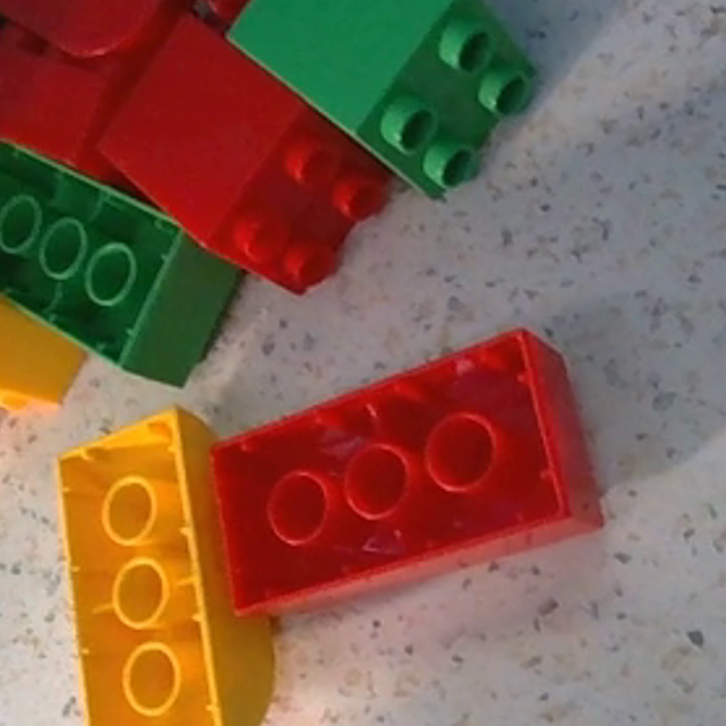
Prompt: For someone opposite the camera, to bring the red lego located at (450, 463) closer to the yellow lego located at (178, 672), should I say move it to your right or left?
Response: Right

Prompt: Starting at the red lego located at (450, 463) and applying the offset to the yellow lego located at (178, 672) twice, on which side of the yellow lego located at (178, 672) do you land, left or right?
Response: Left

